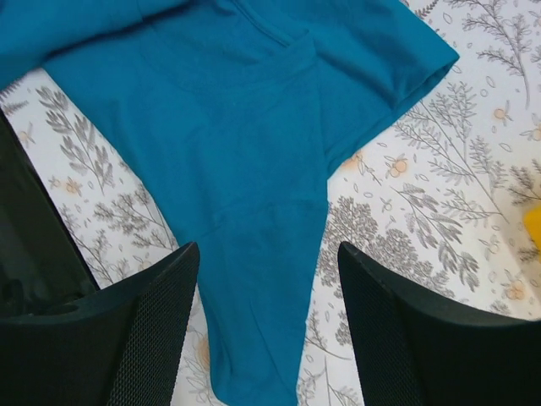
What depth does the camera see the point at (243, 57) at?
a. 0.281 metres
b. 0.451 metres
a. 0.281 metres
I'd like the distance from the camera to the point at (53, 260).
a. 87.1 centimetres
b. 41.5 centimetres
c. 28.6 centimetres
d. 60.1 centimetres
c. 28.6 centimetres
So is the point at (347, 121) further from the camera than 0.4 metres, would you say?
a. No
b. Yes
a. No
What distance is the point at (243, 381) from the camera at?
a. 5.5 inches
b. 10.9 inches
b. 10.9 inches
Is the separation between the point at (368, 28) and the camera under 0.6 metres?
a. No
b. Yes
b. Yes
